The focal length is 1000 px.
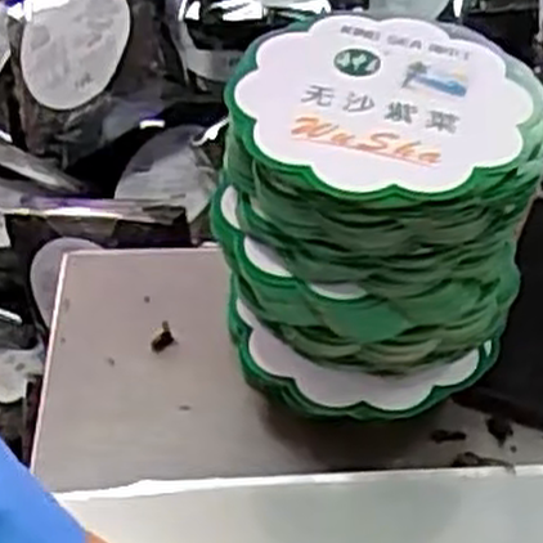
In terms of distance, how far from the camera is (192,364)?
1.846 ft

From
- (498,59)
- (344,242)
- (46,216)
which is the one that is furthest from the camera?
(46,216)

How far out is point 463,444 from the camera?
51.5 cm

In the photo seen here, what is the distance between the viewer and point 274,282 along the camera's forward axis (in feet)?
1.48

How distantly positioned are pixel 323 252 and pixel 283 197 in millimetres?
29

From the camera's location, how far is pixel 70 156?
1151 millimetres

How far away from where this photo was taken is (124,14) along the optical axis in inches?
41.85

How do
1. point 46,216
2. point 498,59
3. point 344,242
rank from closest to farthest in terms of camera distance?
point 344,242
point 498,59
point 46,216

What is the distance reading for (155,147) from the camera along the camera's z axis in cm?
113.9

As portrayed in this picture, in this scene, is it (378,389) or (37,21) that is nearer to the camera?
(378,389)

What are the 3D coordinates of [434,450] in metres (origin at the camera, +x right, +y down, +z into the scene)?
(0.084, 0.093, 0.511)

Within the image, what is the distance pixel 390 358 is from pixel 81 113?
2.324 ft

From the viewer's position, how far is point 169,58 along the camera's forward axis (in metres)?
1.06

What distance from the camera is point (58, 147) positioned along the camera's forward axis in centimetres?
114.4

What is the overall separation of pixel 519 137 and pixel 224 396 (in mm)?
217

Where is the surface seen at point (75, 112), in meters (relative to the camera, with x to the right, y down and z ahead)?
(-0.207, -0.167, 1.099)

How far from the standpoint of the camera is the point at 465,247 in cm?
43.1

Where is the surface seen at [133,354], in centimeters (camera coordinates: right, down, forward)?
(-7.7, 4.7, 56.9)

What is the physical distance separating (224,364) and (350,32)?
0.636 ft

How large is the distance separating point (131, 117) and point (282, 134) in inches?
26.41

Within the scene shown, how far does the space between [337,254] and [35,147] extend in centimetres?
78.7

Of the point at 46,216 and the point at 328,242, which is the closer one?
the point at 328,242
